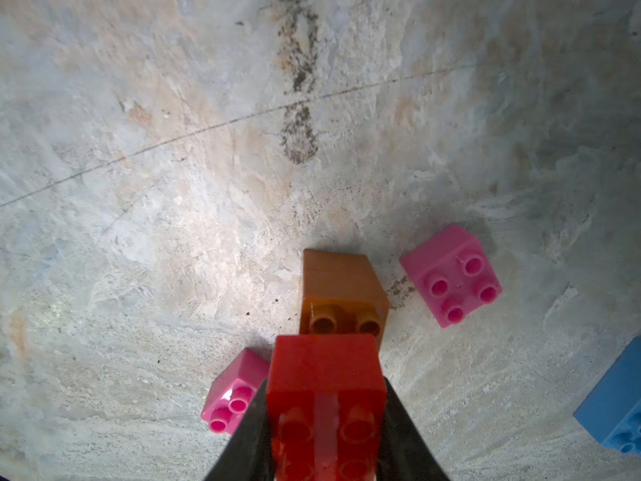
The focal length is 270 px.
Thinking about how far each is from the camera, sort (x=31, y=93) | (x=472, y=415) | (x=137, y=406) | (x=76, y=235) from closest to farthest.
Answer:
(x=31, y=93) < (x=76, y=235) < (x=137, y=406) < (x=472, y=415)

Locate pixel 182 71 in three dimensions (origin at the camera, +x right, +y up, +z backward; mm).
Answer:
(-51, 58, -100)

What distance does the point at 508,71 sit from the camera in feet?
0.35

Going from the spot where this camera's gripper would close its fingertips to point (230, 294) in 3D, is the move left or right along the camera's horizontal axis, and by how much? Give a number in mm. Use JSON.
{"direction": "left", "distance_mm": 46}

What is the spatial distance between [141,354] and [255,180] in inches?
4.22

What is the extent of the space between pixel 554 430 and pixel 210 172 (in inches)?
10.50

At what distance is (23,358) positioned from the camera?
0.14m

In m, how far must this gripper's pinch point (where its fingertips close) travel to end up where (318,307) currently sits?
0.03

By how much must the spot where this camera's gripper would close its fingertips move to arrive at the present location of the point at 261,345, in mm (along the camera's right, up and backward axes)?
(-32, -3, -50)

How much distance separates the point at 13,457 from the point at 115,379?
8.6 cm

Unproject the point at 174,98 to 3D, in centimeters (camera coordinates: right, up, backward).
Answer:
(-5.6, 5.1, -10.3)

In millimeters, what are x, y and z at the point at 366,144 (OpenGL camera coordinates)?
(20, 38, -114)

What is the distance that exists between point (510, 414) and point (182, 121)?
0.805 ft

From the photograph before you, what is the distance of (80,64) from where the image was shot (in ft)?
0.32

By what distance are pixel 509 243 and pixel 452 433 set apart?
127 mm

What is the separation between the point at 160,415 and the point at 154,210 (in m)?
0.12

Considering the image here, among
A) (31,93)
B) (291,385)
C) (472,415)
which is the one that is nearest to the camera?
(291,385)

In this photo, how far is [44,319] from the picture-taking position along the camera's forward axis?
132 mm

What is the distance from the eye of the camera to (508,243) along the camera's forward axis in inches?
5.40

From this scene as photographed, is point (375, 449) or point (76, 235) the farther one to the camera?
point (76, 235)

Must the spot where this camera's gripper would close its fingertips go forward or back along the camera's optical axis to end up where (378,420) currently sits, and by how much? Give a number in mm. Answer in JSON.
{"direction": "back", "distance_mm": 21}

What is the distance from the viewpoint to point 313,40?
9.9cm

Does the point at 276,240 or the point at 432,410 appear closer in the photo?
the point at 276,240

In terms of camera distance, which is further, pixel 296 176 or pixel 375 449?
pixel 296 176

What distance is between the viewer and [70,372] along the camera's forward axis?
0.14m

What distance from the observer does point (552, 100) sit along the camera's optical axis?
0.373 ft

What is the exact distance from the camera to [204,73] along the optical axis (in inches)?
3.95
